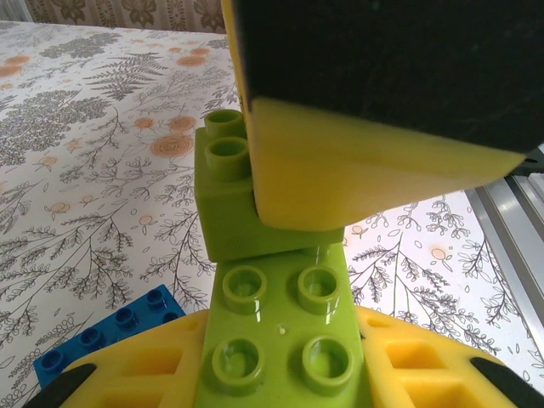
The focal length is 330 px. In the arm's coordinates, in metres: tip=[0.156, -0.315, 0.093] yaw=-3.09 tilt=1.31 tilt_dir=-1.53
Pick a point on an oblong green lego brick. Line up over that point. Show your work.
Oblong green lego brick: pixel (276, 326)
Where the gripper would land: (281, 325)
Gap right in the picture ≈ -0.001 m
Gap up in the picture ≈ -0.014 m
Picture right, in the arm's axes = (cos(yaw), sin(yaw)) = (cos(-3.09), sin(-3.09)) = (-0.999, -0.052)
Picture up, in the arm's axes = (-sin(yaw), cos(yaw)) = (0.052, -0.999)
Move = gap right · picture right + gap up · picture up = -0.001 · (-0.999, -0.052) + (-0.014) · (0.052, -0.999) = (0.000, 0.014) m
Goal = tip + move = (0.156, -0.315) + (0.000, 0.014) = (0.156, -0.301) m
Distance to move = √(0.000² + 0.014²) = 0.014 m
Lined up to begin with (within 0.02 m)? 0.014 < 0.02, so yes
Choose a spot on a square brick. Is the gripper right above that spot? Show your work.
Square brick: pixel (239, 200)
Where the gripper would land: (281, 325)
Gap right in the picture ≈ -0.008 m
Gap up in the picture ≈ 0.000 m
Picture right, in the arm's axes = (cos(yaw), sin(yaw)) = (cos(-3.09), sin(-3.09)) = (-0.999, -0.052)
Picture up, in the arm's axes = (-sin(yaw), cos(yaw)) = (0.052, -0.999)
Move = gap right · picture right + gap up · picture up = -0.008 · (-0.999, -0.052) + 0.000 · (0.052, -0.999) = (0.008, 0.000) m
Goal = tip + move = (0.156, -0.315) + (0.008, 0.000) = (0.164, -0.315) m
Distance to move = √(0.008² + 0.000²) = 0.008 m
Lined up (within 0.02 m)? 0.008 < 0.02, so yes
